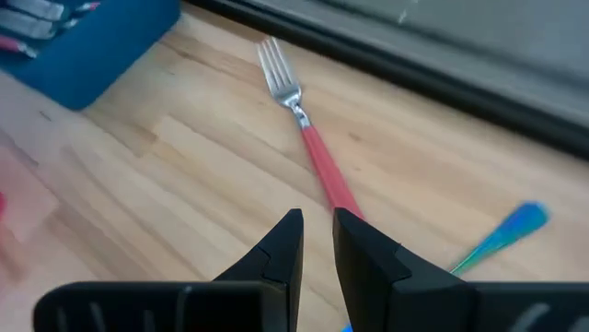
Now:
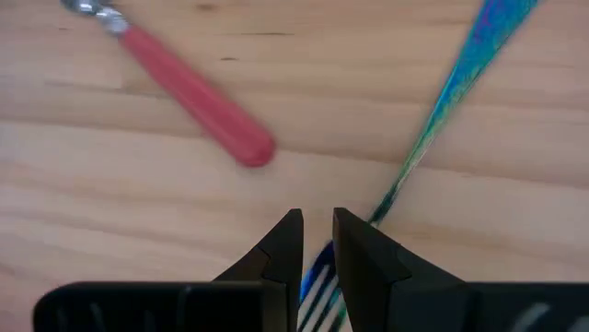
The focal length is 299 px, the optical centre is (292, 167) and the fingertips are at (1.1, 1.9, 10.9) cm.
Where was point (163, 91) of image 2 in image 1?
[309, 166]
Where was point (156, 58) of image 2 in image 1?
[319, 148]
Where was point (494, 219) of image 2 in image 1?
out of view
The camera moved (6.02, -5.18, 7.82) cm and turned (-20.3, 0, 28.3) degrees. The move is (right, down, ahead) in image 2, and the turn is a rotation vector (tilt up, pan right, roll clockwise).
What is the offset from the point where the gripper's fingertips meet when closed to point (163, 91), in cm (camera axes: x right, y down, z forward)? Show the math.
Same point in image 1: (309, 166)
Lens distortion: small
With the camera's turn undone = (309, 166) rotated by (20.3, 0, -28.3) degrees = (280, 51)
Shift in x = 280 - 163 = 117 px
Pixels from centre = 280 - 292 = -12 px
Depth = (focal length × move right - pixels from centre × move ahead) / shift = (299 × 6.02 - (-12) × 7.82) / 117 = (1799.98 - (-93.84)) / 117 = 1893.82 / 117 = 16.2 cm
Right of the camera = (x - centre x) × depth / focal length = (163 - 292) × 16.2 / 299 = -7.0 cm
Down from the camera = (y - centre y) × depth / focal length = (91 - 167) × 16.2 / 299 = -4.1 cm
Offset = (right, down, depth) - fingertips = (-7.0, -4.1, 16.2) - (1.1, 1.9, 10.9) = (-8.1, -6.0, 5.3) cm
If I closed now, would that point be between the fingertips? no
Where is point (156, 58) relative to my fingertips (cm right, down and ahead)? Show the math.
Same point in image 1: (319, 148)
Lens distortion: small
With the camera's turn undone = (319, 148) rotated by (20.3, 0, -28.3) degrees = (281, 27)
Shift in x = 281 - 156 = 125 px
Pixels from centre = 281 - 292 = -11 px
Depth = (focal length × move right - pixels from centre × move ahead) / shift = (299 × 6.02 - (-11) × 7.82) / 125 = (1799.98 - (-86.02)) / 125 = 1886 / 125 = 15.1 cm
Right of the camera = (x - centre x) × depth / focal length = (156 - 292) × 15.1 / 299 = -6.9 cm
Down from the camera = (y - centre y) × depth / focal length = (58 - 167) × 15.1 / 299 = -5.5 cm
Offset = (right, down, depth) - fingertips = (-6.9, -5.5, 15.1) - (1.1, 1.9, 10.9) = (-8.0, -7.4, 4.2) cm
If I closed now, would that point be between the fingertips? no
